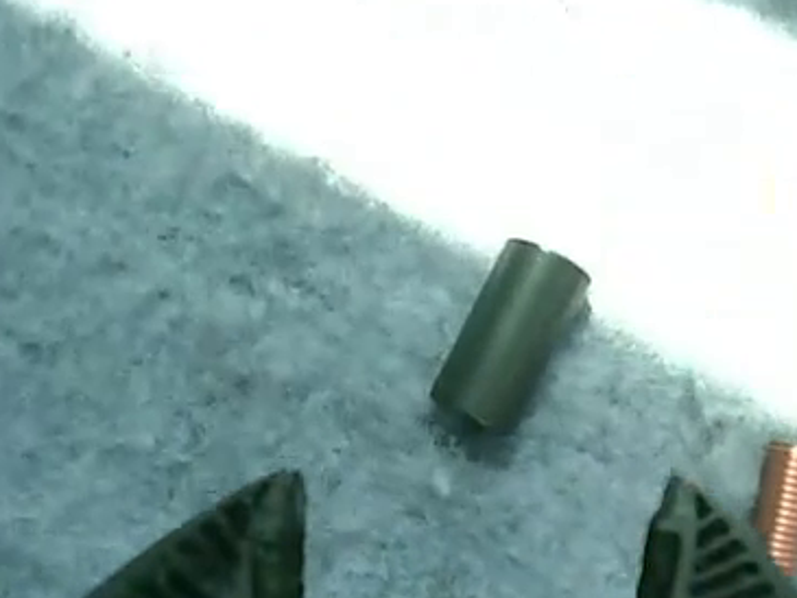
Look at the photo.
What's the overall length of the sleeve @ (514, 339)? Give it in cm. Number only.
3.4
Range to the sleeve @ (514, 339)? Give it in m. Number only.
0.177
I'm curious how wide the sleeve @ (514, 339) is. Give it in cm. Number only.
1.7
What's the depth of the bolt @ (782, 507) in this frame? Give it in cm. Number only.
17.8
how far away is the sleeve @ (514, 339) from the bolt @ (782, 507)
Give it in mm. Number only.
57
